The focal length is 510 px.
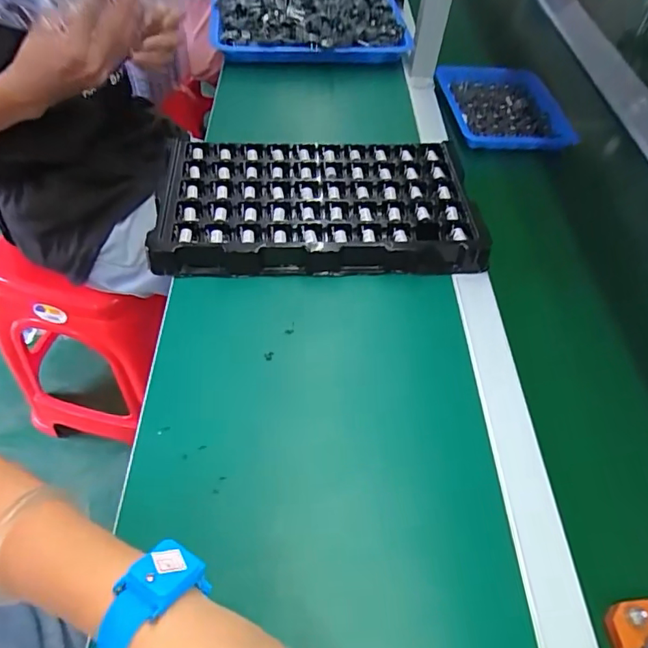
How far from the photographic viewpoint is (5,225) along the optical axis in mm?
733

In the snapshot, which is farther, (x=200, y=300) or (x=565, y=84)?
(x=565, y=84)

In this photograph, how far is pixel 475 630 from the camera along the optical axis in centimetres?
34.4

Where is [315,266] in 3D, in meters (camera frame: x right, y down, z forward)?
(-0.009, -0.061, 0.539)

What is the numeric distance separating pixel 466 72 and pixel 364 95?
170 mm

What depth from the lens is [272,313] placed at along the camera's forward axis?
1.666 ft

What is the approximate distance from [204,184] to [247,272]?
13.3cm

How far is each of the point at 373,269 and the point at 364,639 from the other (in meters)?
0.339

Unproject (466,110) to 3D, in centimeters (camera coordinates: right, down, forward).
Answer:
(21.4, -32.1, 77.0)

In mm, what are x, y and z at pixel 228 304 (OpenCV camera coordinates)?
(-96, -19, 516)

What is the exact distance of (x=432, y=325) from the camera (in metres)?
0.512

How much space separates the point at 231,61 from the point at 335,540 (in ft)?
2.501

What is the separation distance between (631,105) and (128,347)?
5.075 ft

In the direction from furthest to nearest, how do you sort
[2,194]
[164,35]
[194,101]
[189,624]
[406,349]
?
[194,101] → [2,194] → [164,35] → [406,349] → [189,624]

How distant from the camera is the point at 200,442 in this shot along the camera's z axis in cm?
42.2

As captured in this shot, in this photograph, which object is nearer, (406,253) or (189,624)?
(189,624)

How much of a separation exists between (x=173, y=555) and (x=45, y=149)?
611mm

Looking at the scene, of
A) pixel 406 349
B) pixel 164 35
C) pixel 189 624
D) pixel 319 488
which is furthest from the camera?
pixel 164 35

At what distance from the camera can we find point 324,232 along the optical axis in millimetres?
555

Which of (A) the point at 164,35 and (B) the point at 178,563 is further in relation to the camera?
(A) the point at 164,35

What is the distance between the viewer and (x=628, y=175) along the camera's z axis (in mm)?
1510

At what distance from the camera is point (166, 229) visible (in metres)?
0.538

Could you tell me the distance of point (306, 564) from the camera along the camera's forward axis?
14.50 inches
